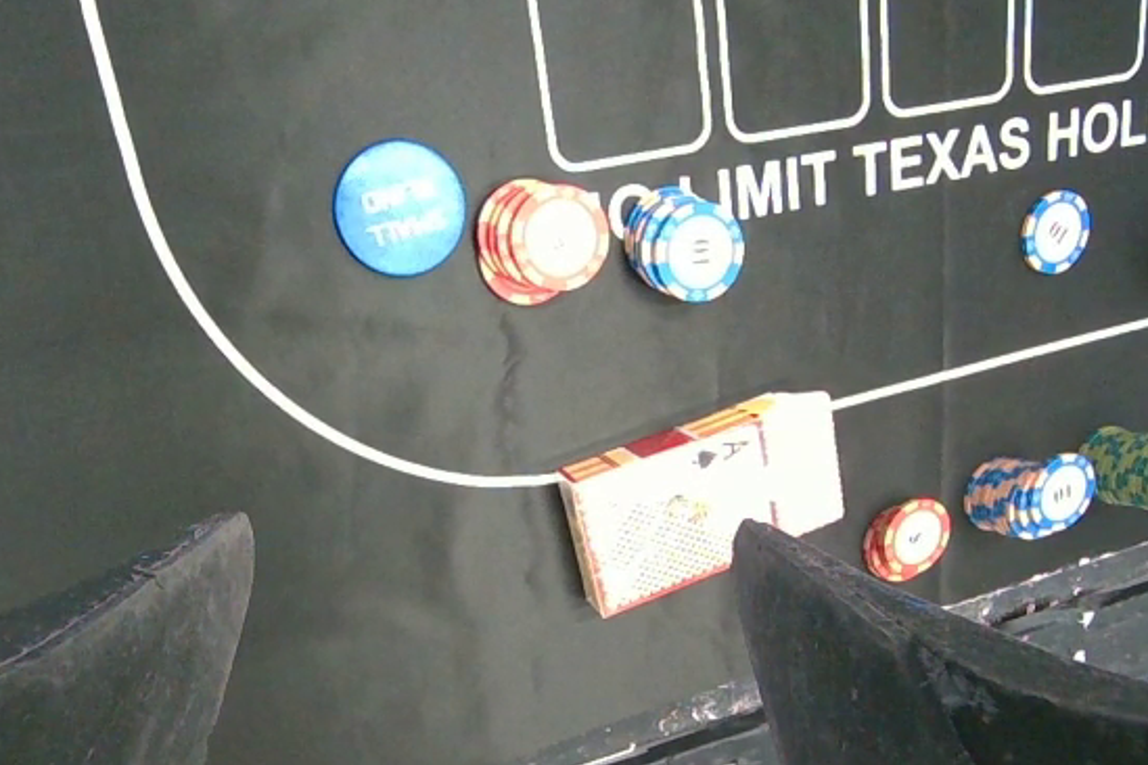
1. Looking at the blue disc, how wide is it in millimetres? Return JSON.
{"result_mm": 49}
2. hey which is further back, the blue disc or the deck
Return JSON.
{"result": "deck"}
